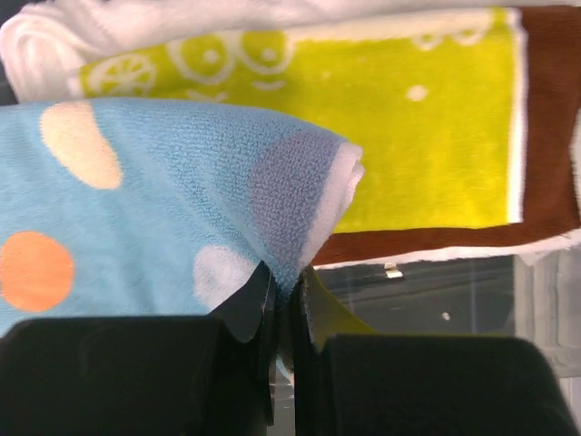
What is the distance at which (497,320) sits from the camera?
1.009 ft

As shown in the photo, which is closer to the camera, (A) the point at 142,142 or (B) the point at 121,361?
(B) the point at 121,361

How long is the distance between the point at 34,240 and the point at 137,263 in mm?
71

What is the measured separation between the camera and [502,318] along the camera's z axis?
1.007 feet

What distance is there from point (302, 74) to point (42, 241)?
0.191 m

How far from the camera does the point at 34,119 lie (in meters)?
0.191

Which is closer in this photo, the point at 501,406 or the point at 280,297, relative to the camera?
the point at 501,406

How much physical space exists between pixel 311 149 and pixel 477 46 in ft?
0.406

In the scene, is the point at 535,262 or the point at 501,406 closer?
the point at 501,406

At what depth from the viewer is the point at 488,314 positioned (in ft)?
1.009

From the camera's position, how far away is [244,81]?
0.200m

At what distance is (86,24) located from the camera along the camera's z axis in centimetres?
20.4

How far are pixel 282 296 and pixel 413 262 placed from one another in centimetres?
20.5

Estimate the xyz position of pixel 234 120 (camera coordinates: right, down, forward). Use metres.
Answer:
(-0.024, -0.041, 0.148)

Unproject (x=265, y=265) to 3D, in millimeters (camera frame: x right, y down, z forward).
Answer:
(-9, 16, 121)

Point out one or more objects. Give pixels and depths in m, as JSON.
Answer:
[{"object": "rust-brown towel", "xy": [544, 117], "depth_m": 0.199}, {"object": "yellow towel", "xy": [427, 136], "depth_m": 0.204}, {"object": "white towel", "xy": [182, 17], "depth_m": 0.211}]

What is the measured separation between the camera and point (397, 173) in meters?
0.214

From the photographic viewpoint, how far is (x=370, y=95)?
0.202 m
